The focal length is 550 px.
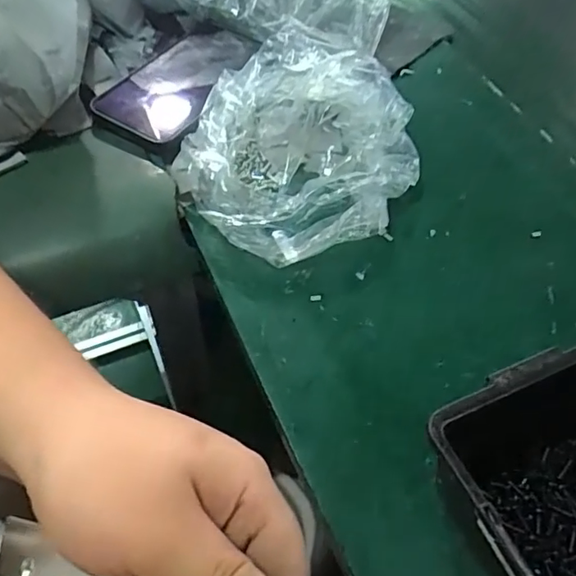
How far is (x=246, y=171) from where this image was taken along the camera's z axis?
38.7 cm

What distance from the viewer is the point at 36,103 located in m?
0.364

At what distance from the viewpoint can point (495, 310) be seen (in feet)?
1.099

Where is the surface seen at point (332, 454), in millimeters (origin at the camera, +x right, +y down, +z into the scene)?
(23, 84, 280)

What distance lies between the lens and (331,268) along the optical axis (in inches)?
13.59

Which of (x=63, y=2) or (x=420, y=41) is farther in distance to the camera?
(x=420, y=41)

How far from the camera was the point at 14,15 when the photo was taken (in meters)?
0.357

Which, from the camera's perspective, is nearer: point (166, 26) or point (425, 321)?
point (425, 321)

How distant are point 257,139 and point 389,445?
0.740ft

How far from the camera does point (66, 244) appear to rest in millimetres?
358

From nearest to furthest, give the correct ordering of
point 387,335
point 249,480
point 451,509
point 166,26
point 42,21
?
point 249,480
point 451,509
point 387,335
point 42,21
point 166,26

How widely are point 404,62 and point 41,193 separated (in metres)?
0.316

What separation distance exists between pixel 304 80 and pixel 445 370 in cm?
21.5

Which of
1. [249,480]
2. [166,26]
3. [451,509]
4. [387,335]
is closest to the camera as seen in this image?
[249,480]

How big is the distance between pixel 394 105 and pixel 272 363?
0.202 m

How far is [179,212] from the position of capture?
0.366m

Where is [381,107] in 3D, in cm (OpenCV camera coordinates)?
(6.4, -12.4, 38.0)

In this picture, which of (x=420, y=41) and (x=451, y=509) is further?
(x=420, y=41)

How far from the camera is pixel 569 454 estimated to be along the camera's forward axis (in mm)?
272

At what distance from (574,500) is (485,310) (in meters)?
0.114

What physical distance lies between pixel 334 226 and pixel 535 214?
0.143m

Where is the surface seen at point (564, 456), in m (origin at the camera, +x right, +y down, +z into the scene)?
(0.136, 0.083, 0.272)

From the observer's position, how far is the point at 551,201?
38.4cm
